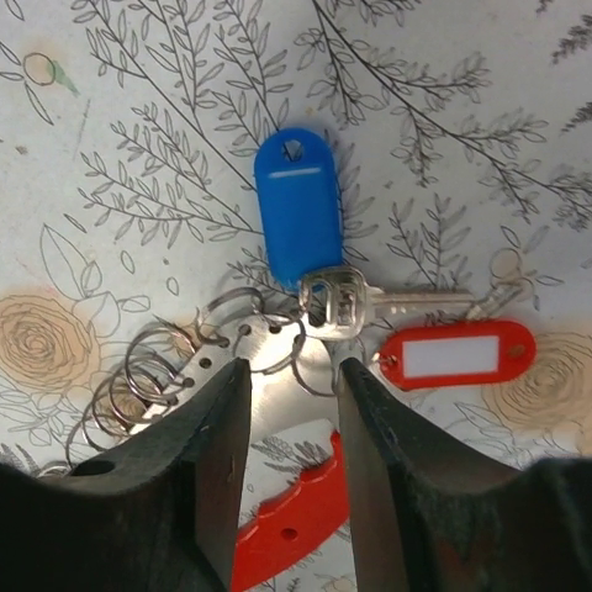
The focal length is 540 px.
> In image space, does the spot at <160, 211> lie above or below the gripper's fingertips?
above
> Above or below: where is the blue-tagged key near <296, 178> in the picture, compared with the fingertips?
above
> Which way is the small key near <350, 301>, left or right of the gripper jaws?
right
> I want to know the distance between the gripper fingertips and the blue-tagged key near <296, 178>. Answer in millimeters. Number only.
52
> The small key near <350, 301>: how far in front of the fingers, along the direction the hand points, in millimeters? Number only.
24
